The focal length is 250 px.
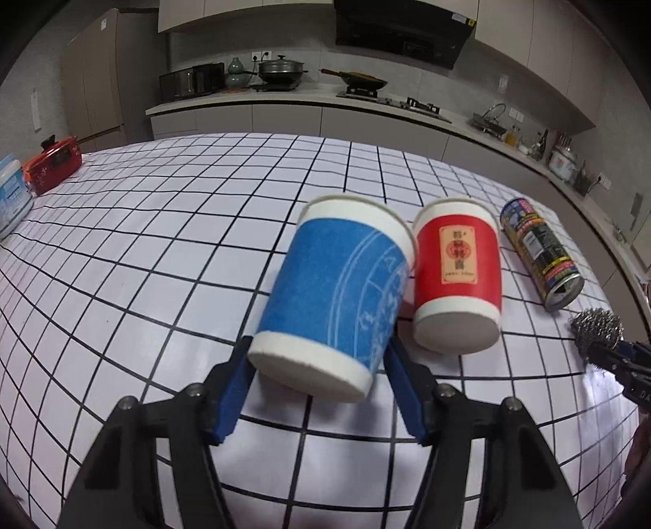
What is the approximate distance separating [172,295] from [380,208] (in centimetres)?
14.2

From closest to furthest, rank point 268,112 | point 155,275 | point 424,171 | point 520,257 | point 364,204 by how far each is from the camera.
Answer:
point 364,204, point 155,275, point 520,257, point 424,171, point 268,112

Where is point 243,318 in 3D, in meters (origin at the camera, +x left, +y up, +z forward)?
(0.045, -0.024, 0.145)

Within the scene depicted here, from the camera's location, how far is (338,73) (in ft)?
3.643

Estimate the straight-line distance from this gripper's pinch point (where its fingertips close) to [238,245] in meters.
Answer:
0.104

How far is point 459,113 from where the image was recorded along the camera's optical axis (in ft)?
4.647

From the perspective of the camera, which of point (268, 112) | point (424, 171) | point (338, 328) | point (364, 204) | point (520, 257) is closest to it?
point (338, 328)

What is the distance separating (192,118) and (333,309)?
5.943ft

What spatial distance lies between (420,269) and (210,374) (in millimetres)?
115

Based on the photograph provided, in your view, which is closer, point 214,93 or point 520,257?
point 520,257

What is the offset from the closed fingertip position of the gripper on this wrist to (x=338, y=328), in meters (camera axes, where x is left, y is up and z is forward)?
(-0.007, 0.017, -0.044)

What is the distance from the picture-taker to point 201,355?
0.414 feet

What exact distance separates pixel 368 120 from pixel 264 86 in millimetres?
749

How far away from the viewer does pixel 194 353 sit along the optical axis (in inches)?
4.99

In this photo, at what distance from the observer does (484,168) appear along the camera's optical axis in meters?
1.228

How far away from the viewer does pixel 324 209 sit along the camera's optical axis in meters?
0.115

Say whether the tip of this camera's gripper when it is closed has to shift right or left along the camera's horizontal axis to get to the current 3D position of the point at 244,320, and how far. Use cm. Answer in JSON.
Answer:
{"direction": "left", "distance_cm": 4.4}

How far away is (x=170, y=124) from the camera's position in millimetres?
1290

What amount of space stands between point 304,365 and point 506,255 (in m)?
0.253

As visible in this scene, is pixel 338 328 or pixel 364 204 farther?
pixel 364 204

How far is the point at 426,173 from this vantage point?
0.326 meters

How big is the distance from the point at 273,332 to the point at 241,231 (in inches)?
5.25

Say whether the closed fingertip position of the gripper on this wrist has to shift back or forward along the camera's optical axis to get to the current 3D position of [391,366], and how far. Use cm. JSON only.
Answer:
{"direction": "back", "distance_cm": 2.8}

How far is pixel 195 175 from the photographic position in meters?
0.270

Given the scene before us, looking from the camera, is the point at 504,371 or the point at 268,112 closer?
the point at 504,371

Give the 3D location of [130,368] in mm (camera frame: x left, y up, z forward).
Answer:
(114, -54, 112)

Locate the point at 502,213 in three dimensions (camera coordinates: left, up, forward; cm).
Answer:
(-21.5, 7.6, 22.6)
